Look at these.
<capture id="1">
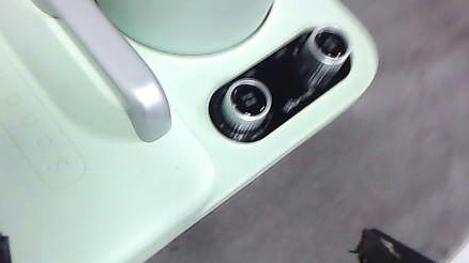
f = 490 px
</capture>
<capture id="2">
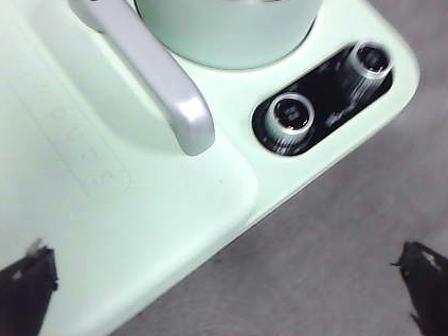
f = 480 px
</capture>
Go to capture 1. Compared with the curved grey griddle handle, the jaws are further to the right in the image.
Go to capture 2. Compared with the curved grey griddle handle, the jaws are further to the right in the image.
